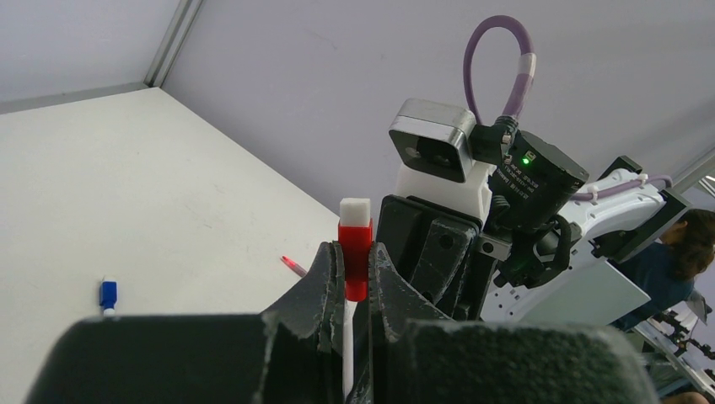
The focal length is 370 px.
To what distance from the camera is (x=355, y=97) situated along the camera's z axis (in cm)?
78.9

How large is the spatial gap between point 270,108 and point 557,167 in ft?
2.287

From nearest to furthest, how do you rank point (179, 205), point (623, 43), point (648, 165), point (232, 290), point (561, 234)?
1. point (561, 234)
2. point (232, 290)
3. point (179, 205)
4. point (623, 43)
5. point (648, 165)

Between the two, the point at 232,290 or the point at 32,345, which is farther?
the point at 232,290

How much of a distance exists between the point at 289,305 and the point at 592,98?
810mm

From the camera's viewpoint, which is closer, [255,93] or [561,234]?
[561,234]

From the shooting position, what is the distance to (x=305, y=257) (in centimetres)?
64.6

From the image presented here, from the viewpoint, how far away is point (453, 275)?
0.195 m

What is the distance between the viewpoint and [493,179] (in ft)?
0.862

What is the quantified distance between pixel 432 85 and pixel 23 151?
673mm

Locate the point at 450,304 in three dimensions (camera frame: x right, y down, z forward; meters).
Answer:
(0.050, 0.057, 0.207)

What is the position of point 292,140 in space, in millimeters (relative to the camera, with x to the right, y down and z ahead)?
(-160, -147, 842)

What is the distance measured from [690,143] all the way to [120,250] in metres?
0.993

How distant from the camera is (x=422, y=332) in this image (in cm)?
3.5

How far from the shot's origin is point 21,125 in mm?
476

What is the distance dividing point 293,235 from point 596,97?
2.098 feet

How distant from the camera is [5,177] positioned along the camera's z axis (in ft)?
1.339

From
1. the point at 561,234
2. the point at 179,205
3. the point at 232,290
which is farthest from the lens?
the point at 179,205

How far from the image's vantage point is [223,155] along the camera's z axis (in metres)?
0.729

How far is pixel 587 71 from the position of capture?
0.689 m

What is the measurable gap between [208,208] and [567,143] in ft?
2.278

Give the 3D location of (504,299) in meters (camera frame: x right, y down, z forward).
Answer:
(0.214, 0.143, 0.550)

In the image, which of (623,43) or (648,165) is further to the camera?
(648,165)
